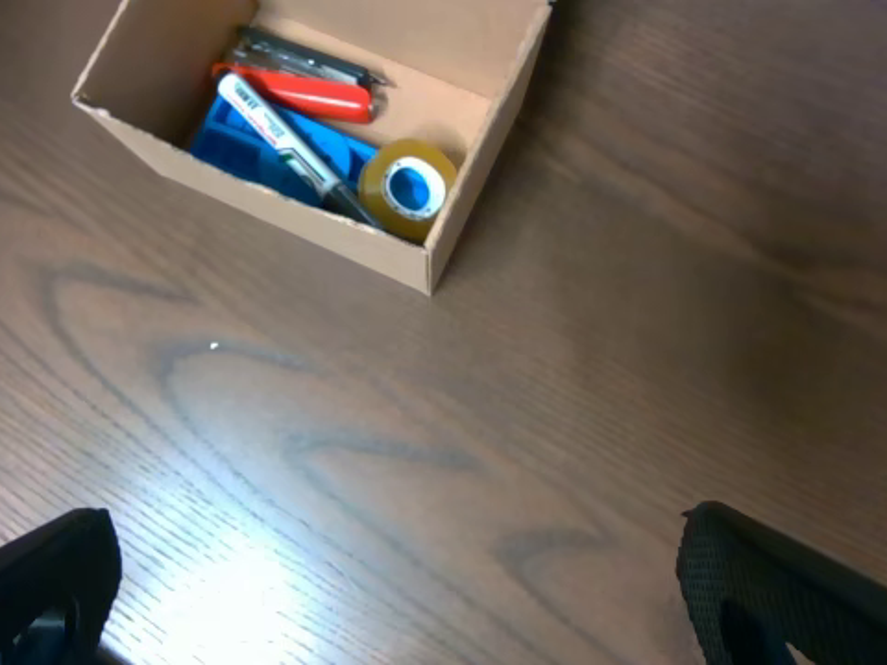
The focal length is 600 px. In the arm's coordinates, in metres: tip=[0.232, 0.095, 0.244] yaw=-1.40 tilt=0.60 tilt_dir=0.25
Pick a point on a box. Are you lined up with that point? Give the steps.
Box: at (448, 47)
Spot straight below the gripper: (419, 465)
Error right in the picture ~ 0.018 m
Error up in the picture ~ 0.236 m
Picture right, in the arm's axes = (cos(yaw), sin(yaw)) = (cos(-1.40), sin(-1.40)) = (0.170, -0.985)
Picture up, in the arm's axes = (-sin(yaw), cos(yaw)) = (0.985, 0.170)
Move = error right * picture right + error up * picture up = 0.018 * (0.170, -0.985) + 0.236 * (0.985, 0.170) = (0.236, 0.022) m
Goal = tip + move = (0.232, 0.095) + (0.236, 0.022) = (0.468, 0.117) m
Distance to move = sqrt(0.236**2 + 0.022**2) = 0.237 m
Lined up (within 0.02 m)? 0.237 >= 0.02, so no
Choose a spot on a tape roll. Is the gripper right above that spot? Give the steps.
Tape roll: at (407, 176)
Spot straight below the gripper: (419, 465)
Error right in the picture ~ -0.005 m
Error up in the picture ~ 0.160 m
Picture right, in the arm's axes = (cos(yaw), sin(yaw)) = (cos(-1.40), sin(-1.40)) = (0.170, -0.985)
Picture up, in the arm's axes = (-sin(yaw), cos(yaw)) = (0.985, 0.170)
Move = error right * picture right + error up * picture up = -0.005 * (0.170, -0.985) + 0.160 * (0.985, 0.170) = (0.157, 0.032) m
Goal = tip + move = (0.232, 0.095) + (0.157, 0.032) = (0.389, 0.127) m
Distance to move = sqrt(0.157**2 + 0.032**2) = 0.160 m
Lined up (within 0.02 m)? 0.160 >= 0.02, so no
